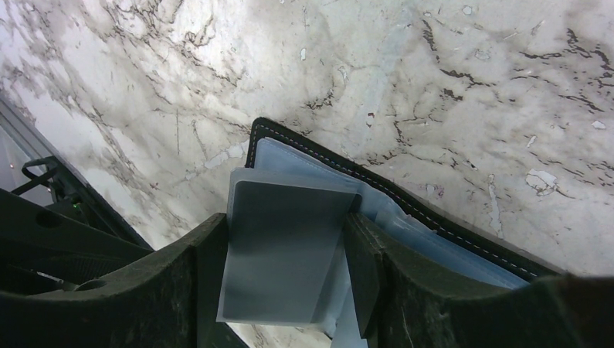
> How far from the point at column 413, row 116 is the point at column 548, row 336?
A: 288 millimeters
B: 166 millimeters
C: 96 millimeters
C: 96 millimeters
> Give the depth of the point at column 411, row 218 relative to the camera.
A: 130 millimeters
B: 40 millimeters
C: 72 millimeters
A: 130 millimeters
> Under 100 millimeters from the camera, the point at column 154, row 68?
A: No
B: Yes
A: No
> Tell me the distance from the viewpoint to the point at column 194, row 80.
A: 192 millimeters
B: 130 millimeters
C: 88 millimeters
A: 192 millimeters
